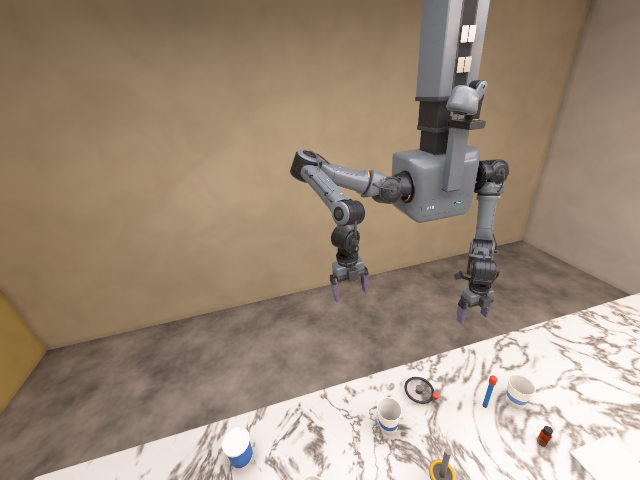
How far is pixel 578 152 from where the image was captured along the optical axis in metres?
2.682

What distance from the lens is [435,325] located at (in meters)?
2.378

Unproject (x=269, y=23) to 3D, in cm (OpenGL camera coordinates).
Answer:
(-33.5, 143.7, -187.8)

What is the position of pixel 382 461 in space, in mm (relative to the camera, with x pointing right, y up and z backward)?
(198, -701, -896)

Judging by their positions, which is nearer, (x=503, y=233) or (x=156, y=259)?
(x=156, y=259)

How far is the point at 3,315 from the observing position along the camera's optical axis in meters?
2.145

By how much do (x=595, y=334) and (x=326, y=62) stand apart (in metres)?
2.229

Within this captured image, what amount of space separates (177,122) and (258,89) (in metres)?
0.616

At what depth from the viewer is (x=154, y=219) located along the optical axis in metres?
2.233

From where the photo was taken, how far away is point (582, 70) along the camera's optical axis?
252.7 cm

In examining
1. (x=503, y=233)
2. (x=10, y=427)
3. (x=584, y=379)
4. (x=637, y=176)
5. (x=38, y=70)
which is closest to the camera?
(x=584, y=379)

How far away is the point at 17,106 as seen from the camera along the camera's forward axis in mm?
1734

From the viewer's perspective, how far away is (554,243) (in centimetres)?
307.1

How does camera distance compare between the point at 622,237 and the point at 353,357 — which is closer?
the point at 353,357

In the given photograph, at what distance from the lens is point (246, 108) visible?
2061 millimetres

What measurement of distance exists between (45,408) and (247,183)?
7.058 feet

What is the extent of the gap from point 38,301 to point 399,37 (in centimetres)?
350.1

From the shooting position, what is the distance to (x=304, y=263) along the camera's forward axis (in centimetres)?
278.1

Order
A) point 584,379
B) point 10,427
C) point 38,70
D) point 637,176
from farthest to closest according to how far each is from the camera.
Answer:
1. point 637,176
2. point 10,427
3. point 38,70
4. point 584,379

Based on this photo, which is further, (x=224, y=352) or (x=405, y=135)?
(x=405, y=135)

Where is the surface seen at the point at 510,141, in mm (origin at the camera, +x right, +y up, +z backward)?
(1873, 968, -2781)

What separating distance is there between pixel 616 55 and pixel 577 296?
201.7cm

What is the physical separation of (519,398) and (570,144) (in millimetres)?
2881
